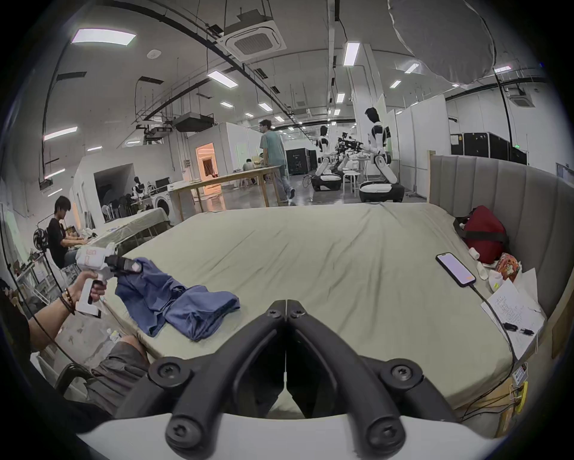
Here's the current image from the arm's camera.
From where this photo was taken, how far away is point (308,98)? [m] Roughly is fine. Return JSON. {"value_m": 7.1}
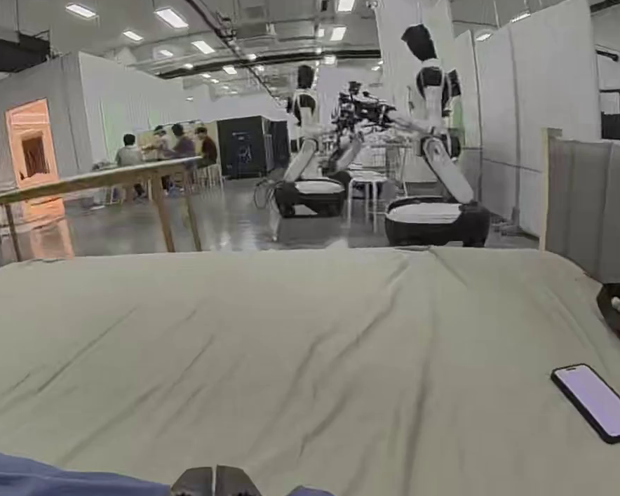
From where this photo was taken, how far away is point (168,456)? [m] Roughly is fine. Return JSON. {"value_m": 0.4}
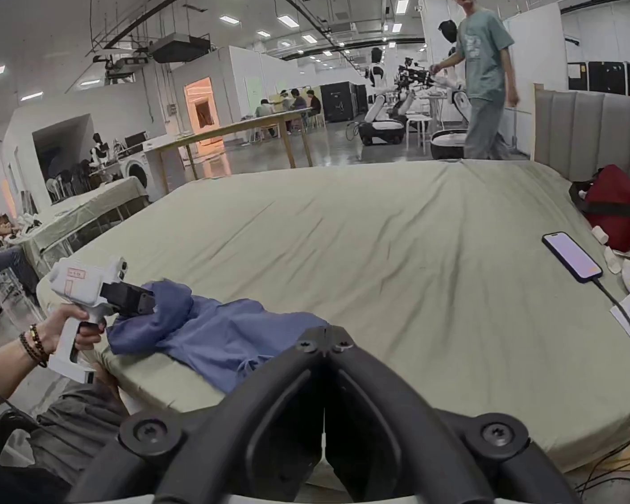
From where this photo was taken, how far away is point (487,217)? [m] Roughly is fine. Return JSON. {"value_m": 0.5}
